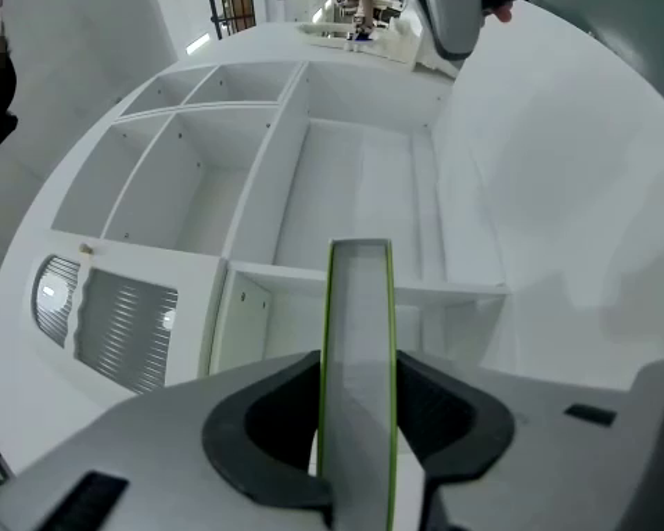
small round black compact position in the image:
not in the image
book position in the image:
[359, 393]
